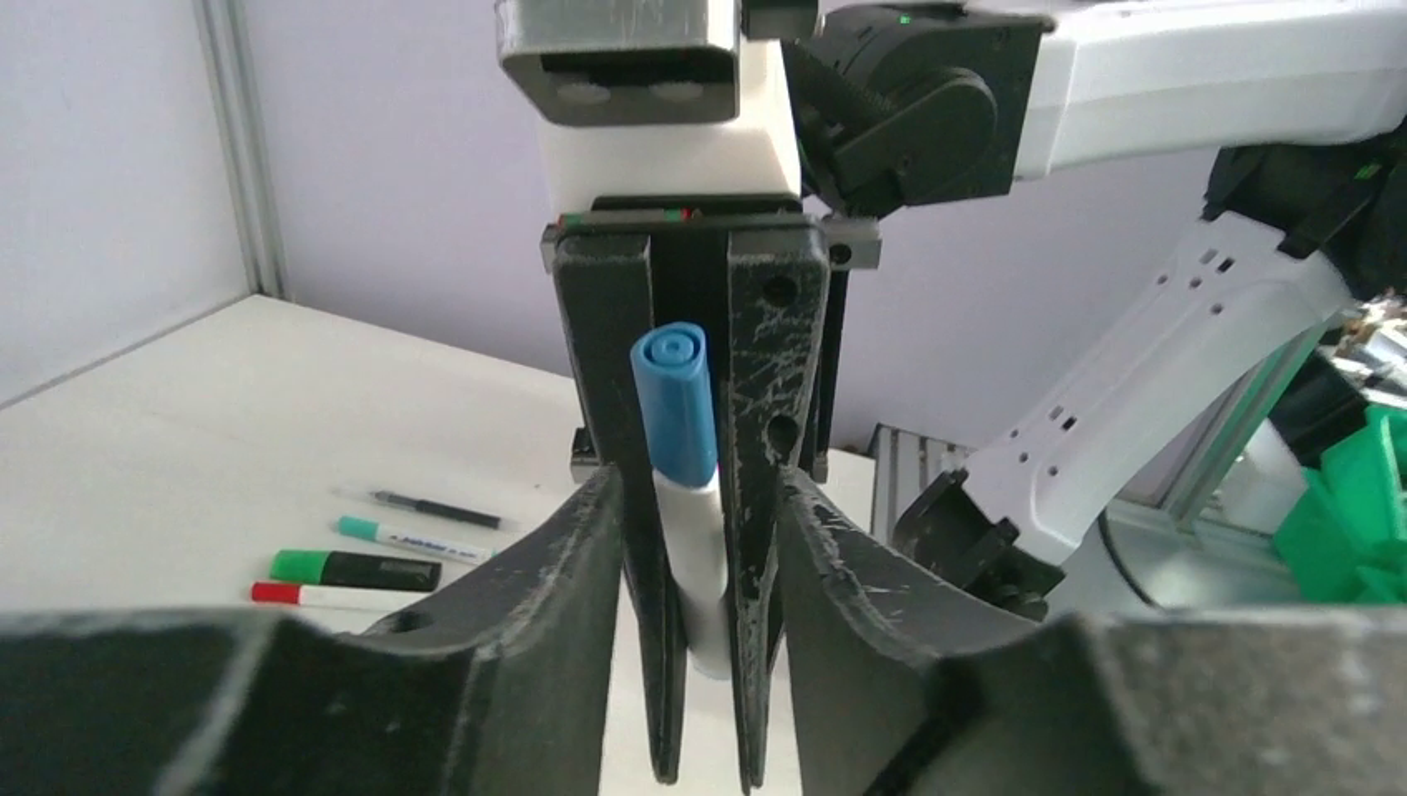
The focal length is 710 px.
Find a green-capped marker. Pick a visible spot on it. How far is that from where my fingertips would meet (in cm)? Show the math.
Where the fingertips would meet: pixel (699, 485), depth ≈ 14.9 cm
Green-capped marker: pixel (357, 572), depth ≈ 47.1 cm
Forward = object depth − fingertip depth = 47.1 − 14.9 = 32.2 cm
Right of the fingertips ≈ -23.1 cm
Down from the fingertips ≈ 9.7 cm
Total distance = √(forward² + right² + down²) = √(32.2² + (-23.1)² + 9.7²) = 40.8 cm
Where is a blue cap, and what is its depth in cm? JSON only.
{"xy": [677, 407], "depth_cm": 11.6}
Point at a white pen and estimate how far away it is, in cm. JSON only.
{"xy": [701, 581], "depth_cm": 15.2}
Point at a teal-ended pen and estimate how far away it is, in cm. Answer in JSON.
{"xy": [407, 538], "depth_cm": 50.8}
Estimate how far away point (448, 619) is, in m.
0.075
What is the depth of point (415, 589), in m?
0.472
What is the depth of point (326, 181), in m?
0.757
